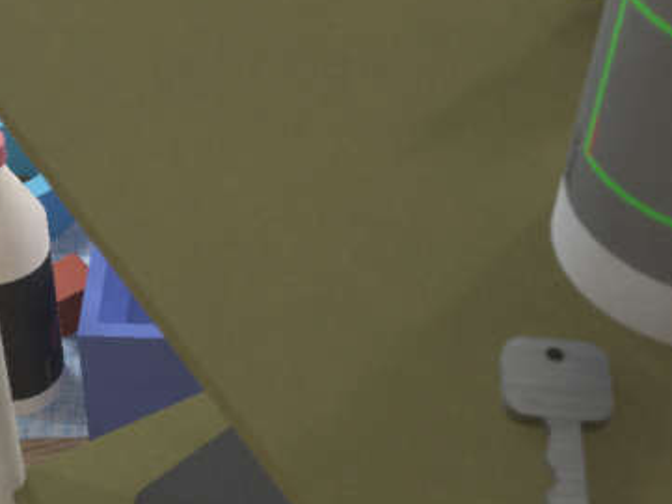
Measure the straight-line distance from the point at 75,437 to the point at 73,482. [cm] No need to be exact. Just the number.
32

Depth reading at the key near 563,413, in cm? No need to be exact. Just the number.
24

What's the camera's distance to the point at 75,437, in cm? No need to be exact. Just the number.
81

From where this photo was taken, how far away is the point at 196,119, in cm? No need to be exact. Just the number.
31

So how far away from us is the point at 501,361 in this picture, in cm? No need to be exact. Just the number.
26

In the actual world, the point at 196,119 is how far from the key near 563,413, in cm? No need to be exact. Just the number.
12

